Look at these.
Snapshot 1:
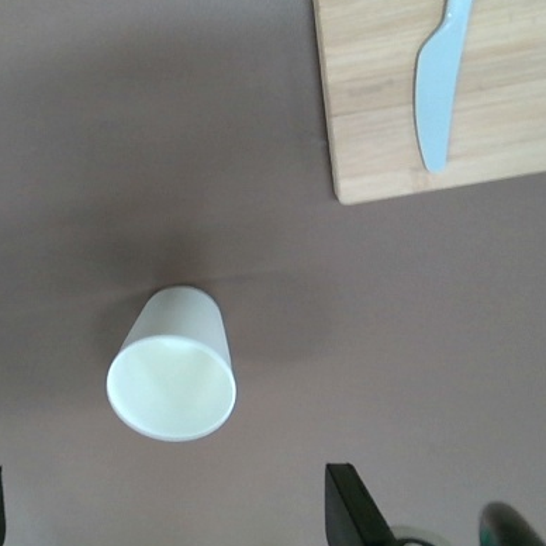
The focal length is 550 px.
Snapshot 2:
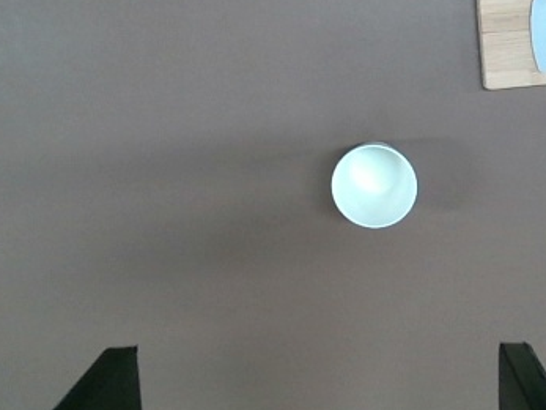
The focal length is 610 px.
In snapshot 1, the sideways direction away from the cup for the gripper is right.
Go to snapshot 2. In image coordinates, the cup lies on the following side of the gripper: right.
